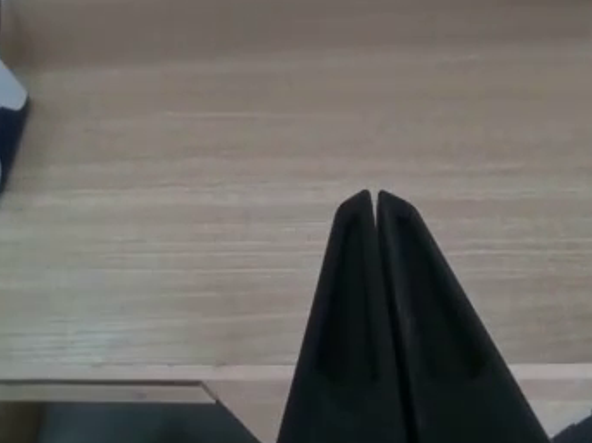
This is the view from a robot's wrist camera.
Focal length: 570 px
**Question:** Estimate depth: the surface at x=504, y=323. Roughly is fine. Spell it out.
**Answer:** Three hundred forty-three millimetres

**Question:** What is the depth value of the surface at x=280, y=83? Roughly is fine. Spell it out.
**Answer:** Four hundred seventy-three millimetres

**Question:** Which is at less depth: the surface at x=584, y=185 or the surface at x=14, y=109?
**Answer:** The surface at x=584, y=185

